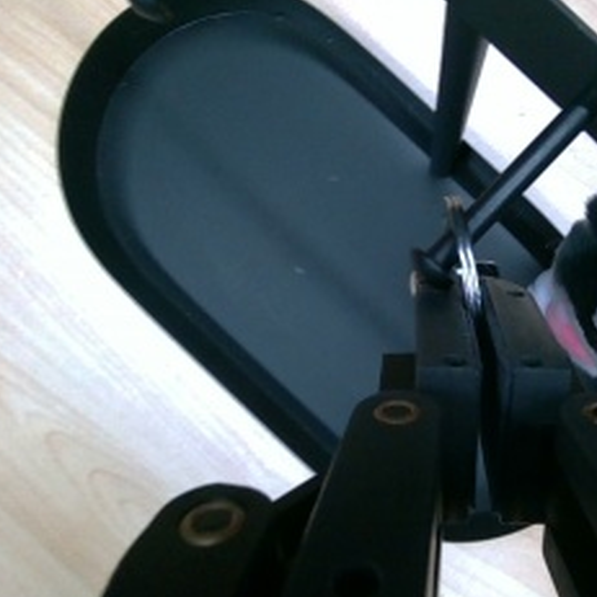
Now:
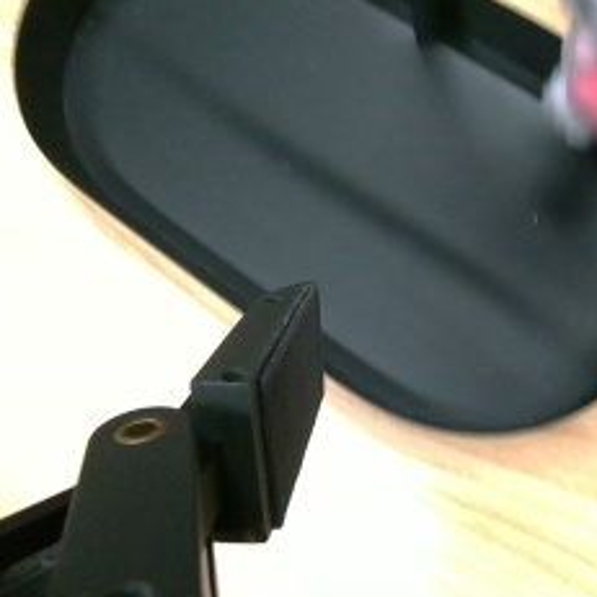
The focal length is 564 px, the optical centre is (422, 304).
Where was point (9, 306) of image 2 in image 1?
[42, 350]
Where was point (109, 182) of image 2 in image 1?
[138, 253]
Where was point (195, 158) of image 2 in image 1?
[219, 246]
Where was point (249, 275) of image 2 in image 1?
[260, 361]
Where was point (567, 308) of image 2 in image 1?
hidden
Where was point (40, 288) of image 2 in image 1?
[71, 339]
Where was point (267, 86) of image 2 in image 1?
[291, 188]
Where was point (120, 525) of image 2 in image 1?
on the gripper
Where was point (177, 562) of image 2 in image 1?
on the gripper
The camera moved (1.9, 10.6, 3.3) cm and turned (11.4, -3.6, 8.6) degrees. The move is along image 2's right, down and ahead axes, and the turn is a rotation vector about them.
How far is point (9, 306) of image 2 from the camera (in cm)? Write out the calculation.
In image 1: (42, 350)
Lens distortion: small
Without the rotation = (42, 350) rotated by (-11.4, 3.6, -8.6) degrees = (95, 517)
Disparity in y = 517 - 306 = 211 px
Pixels from centre = 517 - 304 = 213 px
Depth = (focal length × move down - pixels from centre × move ahead) / disparity = (564 × 10.6 - 213 × 3.3) / 211 = (5978.4 - 702.9) / 211 = 5275.5 / 211 = 25.0 cm
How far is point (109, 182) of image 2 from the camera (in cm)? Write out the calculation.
In image 1: (138, 253)
Lens distortion: small
Without the rotation = (138, 253) rotated by (-11.4, 3.6, -8.6) degrees = (183, 405)
Disparity in y = 405 - 182 = 223 px
Pixels from centre = 405 - 304 = 101 px
Depth = (focal length × move down - pixels from centre × move ahead) / disparity = (564 × 10.6 - 101 × 3.3) / 223 = (5978.4 - 333.3) / 223 = 5645.1 / 223 = 25.3 cm
